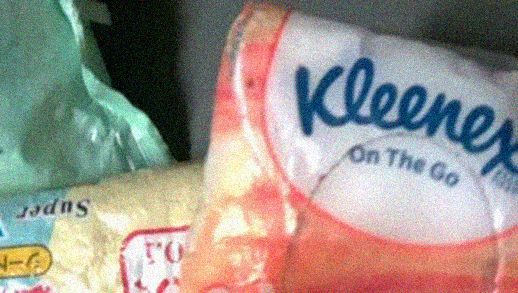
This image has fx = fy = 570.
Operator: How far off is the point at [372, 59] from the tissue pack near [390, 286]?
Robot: Approx. 26 millimeters
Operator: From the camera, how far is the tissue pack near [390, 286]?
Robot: Approx. 62 millimeters
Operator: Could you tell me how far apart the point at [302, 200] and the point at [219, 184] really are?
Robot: Approx. 11 millimeters
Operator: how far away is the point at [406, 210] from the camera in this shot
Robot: Approx. 62 millimeters
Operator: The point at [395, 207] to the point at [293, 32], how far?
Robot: Approx. 24 millimeters
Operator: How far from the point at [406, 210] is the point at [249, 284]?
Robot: Approx. 21 millimeters
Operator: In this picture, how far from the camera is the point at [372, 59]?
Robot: Approx. 65 millimeters
